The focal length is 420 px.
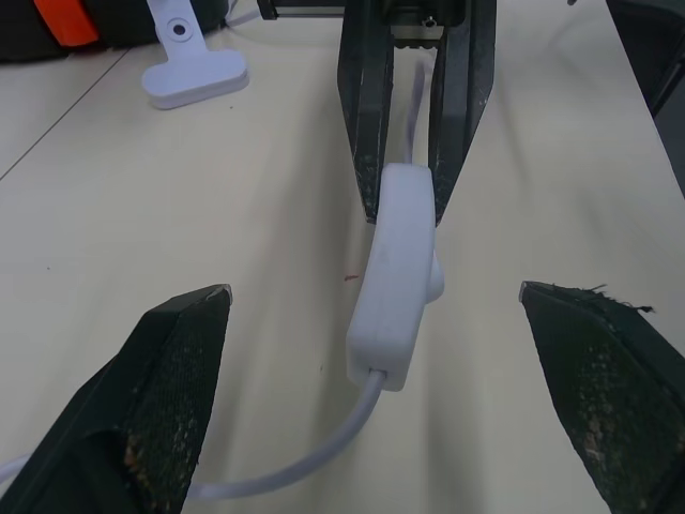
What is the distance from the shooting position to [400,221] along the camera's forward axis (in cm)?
9.6

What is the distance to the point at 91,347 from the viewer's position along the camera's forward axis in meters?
0.187

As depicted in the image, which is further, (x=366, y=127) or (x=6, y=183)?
(x=6, y=183)

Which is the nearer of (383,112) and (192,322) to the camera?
(192,322)

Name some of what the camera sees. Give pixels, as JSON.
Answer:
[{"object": "cord", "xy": [310, 465]}]

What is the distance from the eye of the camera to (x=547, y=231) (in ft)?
0.673

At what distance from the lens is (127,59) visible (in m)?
0.353

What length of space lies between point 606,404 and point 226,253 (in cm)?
17.8

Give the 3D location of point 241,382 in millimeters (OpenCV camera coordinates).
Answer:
(-41, 51, 172)

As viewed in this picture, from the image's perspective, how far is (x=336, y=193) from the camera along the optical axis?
231 millimetres

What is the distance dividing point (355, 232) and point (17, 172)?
231 mm

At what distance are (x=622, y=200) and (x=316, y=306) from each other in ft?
0.544

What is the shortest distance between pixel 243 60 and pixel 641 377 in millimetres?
324

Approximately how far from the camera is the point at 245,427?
161 millimetres

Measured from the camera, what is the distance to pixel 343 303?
0.189 meters

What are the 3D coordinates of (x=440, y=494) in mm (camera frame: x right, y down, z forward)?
(33, 80, 142)

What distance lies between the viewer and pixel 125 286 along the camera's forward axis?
20.6 centimetres

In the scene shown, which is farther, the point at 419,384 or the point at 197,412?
the point at 419,384
